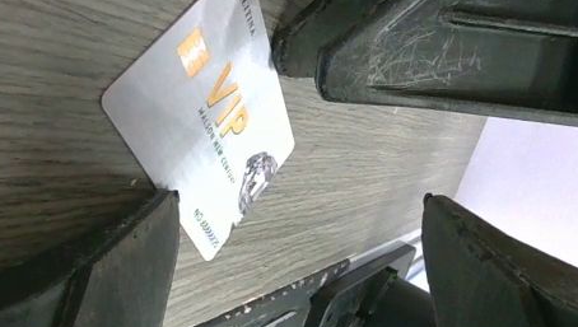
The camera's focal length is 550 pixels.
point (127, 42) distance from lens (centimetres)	11.7
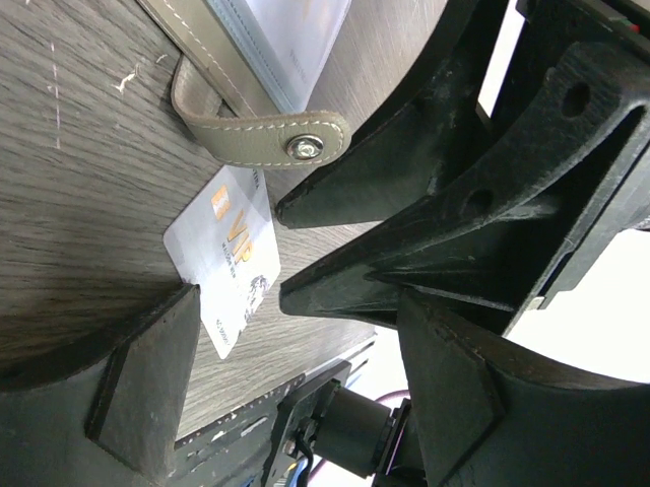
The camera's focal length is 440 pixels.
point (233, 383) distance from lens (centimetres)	21.2
